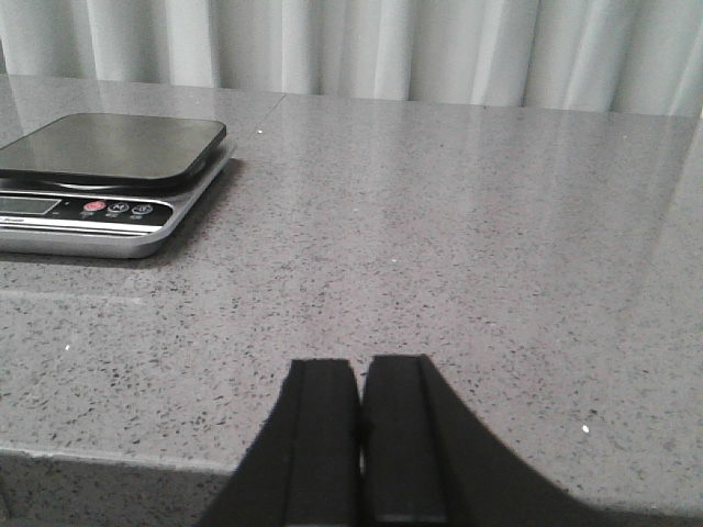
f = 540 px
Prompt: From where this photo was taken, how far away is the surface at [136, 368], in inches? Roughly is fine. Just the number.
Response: 9

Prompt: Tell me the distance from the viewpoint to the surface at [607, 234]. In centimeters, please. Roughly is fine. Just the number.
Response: 39

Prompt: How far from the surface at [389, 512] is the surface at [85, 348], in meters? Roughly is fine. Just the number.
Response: 0.22

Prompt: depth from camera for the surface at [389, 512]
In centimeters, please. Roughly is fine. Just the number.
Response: 7

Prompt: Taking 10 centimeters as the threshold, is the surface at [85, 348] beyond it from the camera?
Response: yep

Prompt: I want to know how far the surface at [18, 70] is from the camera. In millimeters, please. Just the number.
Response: 776

